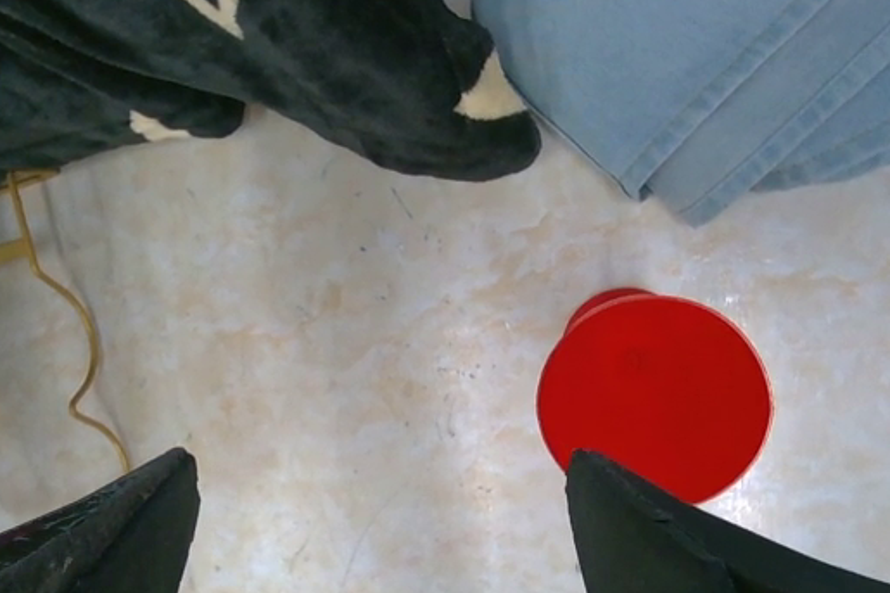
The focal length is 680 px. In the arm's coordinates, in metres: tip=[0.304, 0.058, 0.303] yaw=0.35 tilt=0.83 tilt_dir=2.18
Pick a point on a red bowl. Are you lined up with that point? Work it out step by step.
Red bowl: pixel (654, 382)
Where the gripper would land, going straight down: (515, 368)
Gap right in the picture ≈ 0.067 m
Gap up in the picture ≈ 0.009 m, ignoring height (the point only appears below the landing spot because of the viewpoint)
Picture right, in the arm's axes = (cos(yaw), sin(yaw)) = (cos(0.35), sin(0.35)) = (0.939, 0.343)
Picture up, in the arm's axes = (-sin(yaw), cos(yaw)) = (-0.343, 0.939)
Move = gap right × picture right + gap up × picture up = 0.067 × (0.939, 0.343) + 0.009 × (-0.343, 0.939) = (0.060, 0.031) m
Target = tip + move = (0.304, 0.058) + (0.060, 0.031) = (0.364, 0.089) m
Length of the move = √(0.060² + 0.031²) = 0.068 m
Lined up (within 0.02 m)? 0.068 ≥ 0.02, so no
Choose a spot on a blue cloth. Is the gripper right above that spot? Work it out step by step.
Blue cloth: pixel (711, 75)
Where the gripper would land, going straight down: (515, 368)
Gap right in the picture ≈ 0.101 m
Gap up in the picture ≈ 0.156 m
Picture right, in the arm's axes = (cos(yaw), sin(yaw)) = (cos(0.35), sin(0.35)) = (0.939, 0.343)
Picture up, in the arm's axes = (-sin(yaw), cos(yaw)) = (-0.343, 0.939)
Move = gap right × picture right + gap up × picture up = 0.101 × (0.939, 0.343) + 0.156 × (-0.343, 0.939) = (0.041, 0.181) m
Target = tip + move = (0.304, 0.058) + (0.041, 0.181) = (0.345, 0.239) m
Length of the move = √(0.041² + 0.181²) = 0.186 m
Lined up (within 0.02 m)? 0.186 ≥ 0.02, so no
